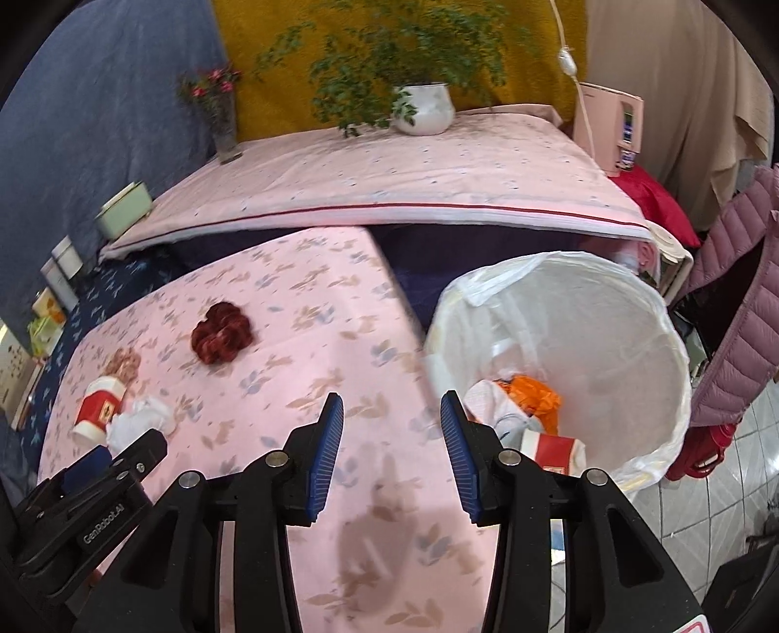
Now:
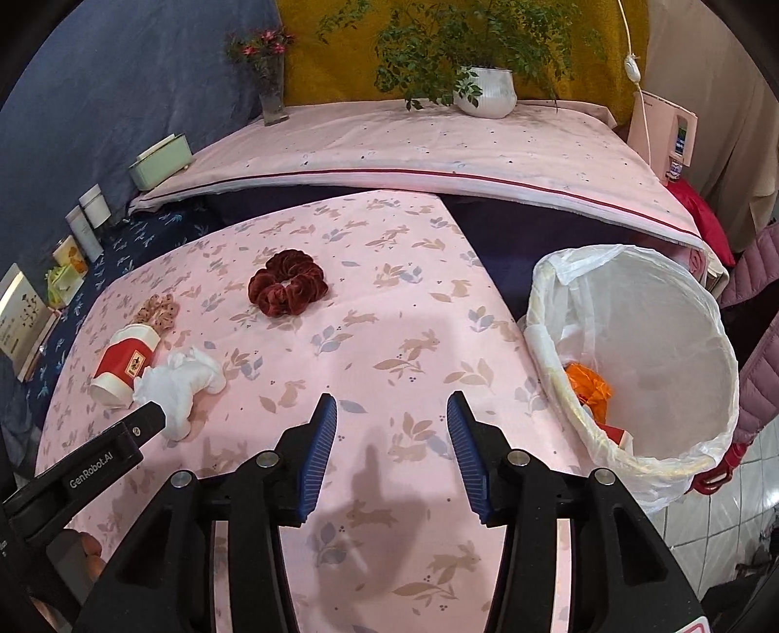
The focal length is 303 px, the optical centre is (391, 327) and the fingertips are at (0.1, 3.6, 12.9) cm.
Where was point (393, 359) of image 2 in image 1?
[303, 397]
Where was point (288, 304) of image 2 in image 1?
[220, 353]
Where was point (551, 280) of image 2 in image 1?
[459, 304]
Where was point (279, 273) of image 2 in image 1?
[214, 324]
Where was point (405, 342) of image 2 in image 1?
[314, 381]
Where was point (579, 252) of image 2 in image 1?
[494, 269]
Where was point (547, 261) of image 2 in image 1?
[454, 285]
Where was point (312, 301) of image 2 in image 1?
[241, 348]
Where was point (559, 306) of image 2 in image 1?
[479, 325]
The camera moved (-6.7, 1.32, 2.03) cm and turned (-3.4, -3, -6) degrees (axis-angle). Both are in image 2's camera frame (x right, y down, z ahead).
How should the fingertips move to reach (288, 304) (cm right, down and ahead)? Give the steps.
In image 1: (220, 353)
Lens distortion: too large to triangulate
Depth: about 25.5 cm
Right of the camera: about -9.1 cm
Down from the camera: about -2.0 cm
From the fingertips = (right, down, depth) - fingertips = (-9.1, -2.0, 25.5) - (0.1, 3.6, 12.9) = (-9.2, -5.6, 12.6) cm
Between the fingers? no
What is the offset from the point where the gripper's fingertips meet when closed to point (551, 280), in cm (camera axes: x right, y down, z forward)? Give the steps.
In image 1: (459, 304)
Lens distortion: too large to triangulate
Depth: about 24.5 cm
Right of the camera: about 14.6 cm
Down from the camera: about -4.3 cm
From the fingertips = (right, down, depth) - fingertips = (14.6, -4.3, 24.5) - (0.1, 3.6, 12.9) = (14.5, -7.9, 11.6) cm
Between the fingers? no
